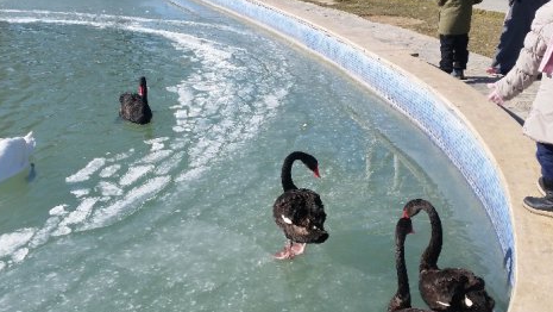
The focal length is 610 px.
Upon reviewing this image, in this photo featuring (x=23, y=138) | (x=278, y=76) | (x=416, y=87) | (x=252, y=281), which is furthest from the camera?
(x=278, y=76)

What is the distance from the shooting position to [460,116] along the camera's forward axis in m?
6.38

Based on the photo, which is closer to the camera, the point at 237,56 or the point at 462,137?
the point at 462,137

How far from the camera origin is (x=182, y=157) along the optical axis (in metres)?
6.73

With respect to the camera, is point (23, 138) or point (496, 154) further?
point (23, 138)

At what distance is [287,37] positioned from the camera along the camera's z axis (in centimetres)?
1297

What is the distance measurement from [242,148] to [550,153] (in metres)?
3.70

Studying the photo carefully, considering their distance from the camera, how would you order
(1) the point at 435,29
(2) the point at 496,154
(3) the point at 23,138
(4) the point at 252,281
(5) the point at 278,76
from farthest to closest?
(1) the point at 435,29
(5) the point at 278,76
(3) the point at 23,138
(2) the point at 496,154
(4) the point at 252,281

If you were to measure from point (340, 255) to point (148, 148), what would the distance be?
3199 mm

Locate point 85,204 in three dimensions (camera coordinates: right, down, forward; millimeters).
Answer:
(-1763, 447, 5738)

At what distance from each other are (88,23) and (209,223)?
35.4 ft

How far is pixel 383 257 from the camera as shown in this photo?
4.63 meters

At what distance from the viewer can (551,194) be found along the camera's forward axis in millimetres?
4000

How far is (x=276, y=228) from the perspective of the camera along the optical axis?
5170 millimetres

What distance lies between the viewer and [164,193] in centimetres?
586

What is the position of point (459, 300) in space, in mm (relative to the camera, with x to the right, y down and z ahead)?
(1089, 859, 3547)

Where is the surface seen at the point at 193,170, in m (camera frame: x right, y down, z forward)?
(-0.86, 0.16, 6.36)

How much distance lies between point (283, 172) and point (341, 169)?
140cm

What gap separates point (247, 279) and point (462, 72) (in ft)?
17.6

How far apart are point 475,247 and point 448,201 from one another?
894mm

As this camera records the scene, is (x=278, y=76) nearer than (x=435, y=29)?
Yes

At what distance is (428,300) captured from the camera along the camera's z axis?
12.2 feet

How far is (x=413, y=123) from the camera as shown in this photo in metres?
7.87
